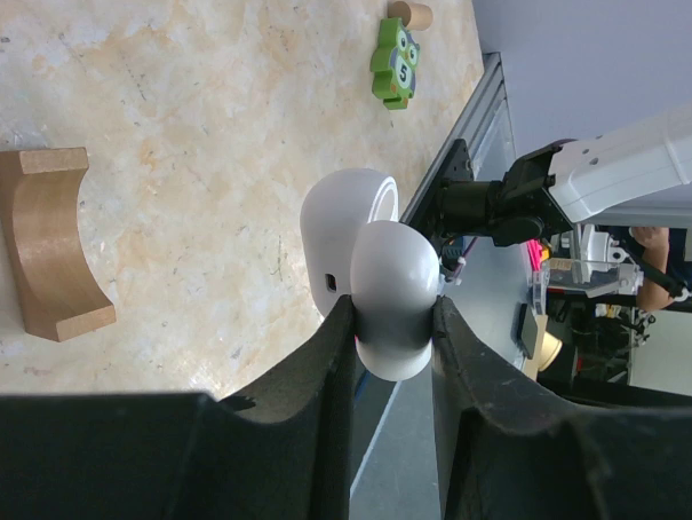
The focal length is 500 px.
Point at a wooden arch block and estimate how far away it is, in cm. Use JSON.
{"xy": [46, 244], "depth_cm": 20.2}
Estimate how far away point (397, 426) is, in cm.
51.3
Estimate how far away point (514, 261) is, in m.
0.895
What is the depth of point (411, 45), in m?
0.457
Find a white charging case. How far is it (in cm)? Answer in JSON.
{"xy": [336, 237], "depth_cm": 13.8}
